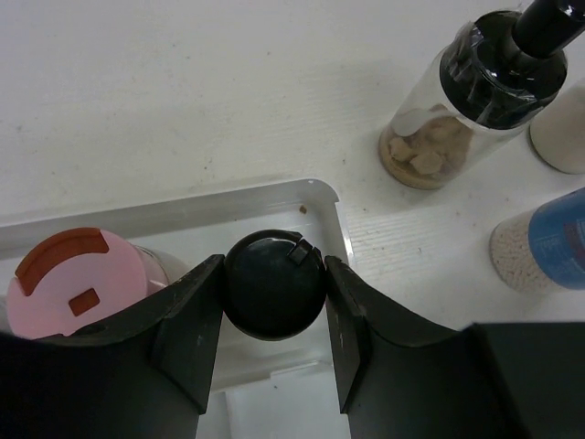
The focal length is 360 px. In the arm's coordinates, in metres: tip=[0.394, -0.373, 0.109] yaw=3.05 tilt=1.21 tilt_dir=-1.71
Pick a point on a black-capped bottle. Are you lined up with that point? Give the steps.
Black-capped bottle: at (274, 288)
Where the gripper would land, going straight down: (274, 264)
Offset right in the image ≈ -0.002 m
Offset up in the image ≈ -0.012 m
Image right, in the arm's axes = (cos(yaw), sin(yaw)) = (cos(3.05), sin(3.05)) = (-0.996, 0.091)
Image up, in the arm's axes = (-sin(yaw), cos(yaw)) = (-0.091, -0.996)
Move = offset right × image right + offset up × image up = -0.002 × (-0.996, 0.091) + (-0.012) × (-0.091, -0.996) = (0.003, 0.012) m
Target = tip + move = (0.394, -0.373) + (0.003, 0.012) = (0.397, -0.361) m
Length of the move = √(0.003² + 0.012²) = 0.012 m
Lined up (within 0.02 m)? 0.012 < 0.02, so yes
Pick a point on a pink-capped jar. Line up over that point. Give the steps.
Pink-capped jar: at (78, 283)
Where the gripper would land, going straight down: (274, 264)
Offset right in the image ≈ -0.070 m
Offset up in the image ≈ -0.012 m
Image right, in the arm's axes = (cos(yaw), sin(yaw)) = (cos(3.05), sin(3.05)) = (-0.996, 0.091)
Image up, in the arm's axes = (-sin(yaw), cos(yaw)) = (-0.091, -0.996)
Move = offset right × image right + offset up × image up = -0.070 × (-0.996, 0.091) + (-0.012) × (-0.091, -0.996) = (0.071, 0.006) m
Target = tip + move = (0.394, -0.373) + (0.071, 0.006) = (0.465, -0.367) m
Length of the move = √(0.071² + 0.006²) = 0.071 m
Already lined up (within 0.02 m)? 0.071 ≥ 0.02, so no
